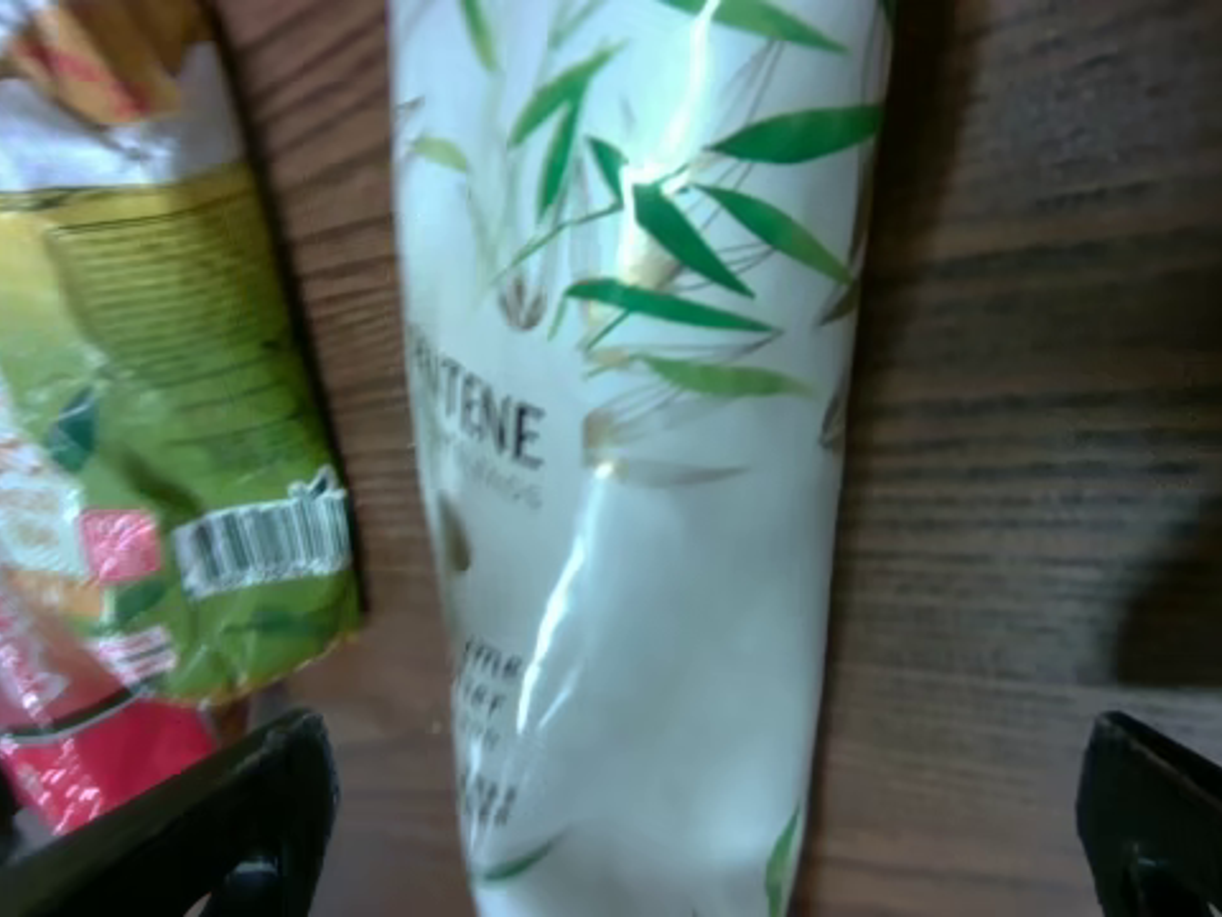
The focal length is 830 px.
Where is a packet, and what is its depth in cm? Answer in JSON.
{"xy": [635, 136], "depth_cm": 6.2}
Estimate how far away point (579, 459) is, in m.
0.077
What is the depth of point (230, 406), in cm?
14.9
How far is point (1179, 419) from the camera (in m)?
0.087
